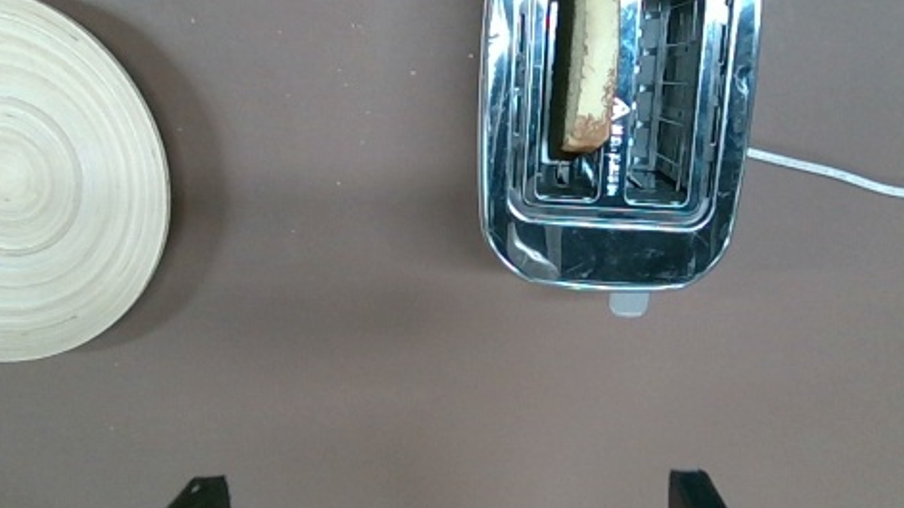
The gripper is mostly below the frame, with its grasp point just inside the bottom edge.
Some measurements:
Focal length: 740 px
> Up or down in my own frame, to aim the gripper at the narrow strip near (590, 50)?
You'd move up.
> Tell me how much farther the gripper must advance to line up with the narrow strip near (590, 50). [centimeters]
The narrow strip near (590, 50) is 22.4 centimeters ahead.
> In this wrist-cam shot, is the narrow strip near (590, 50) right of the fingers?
Yes
